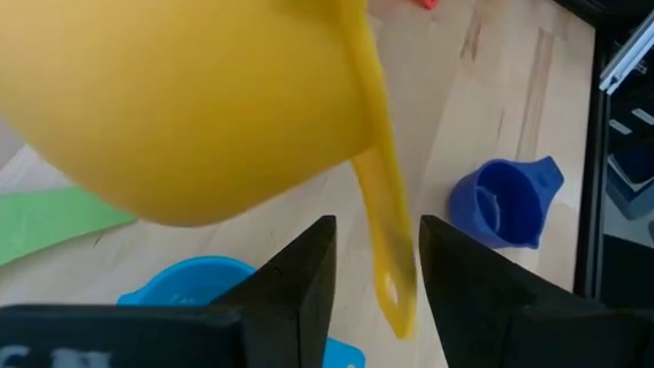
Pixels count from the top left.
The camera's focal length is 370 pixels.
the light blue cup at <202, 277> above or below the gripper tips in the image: Below
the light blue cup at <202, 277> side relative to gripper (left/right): Left
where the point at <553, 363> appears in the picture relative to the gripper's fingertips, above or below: Below
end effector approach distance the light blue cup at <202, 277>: 9.2 cm
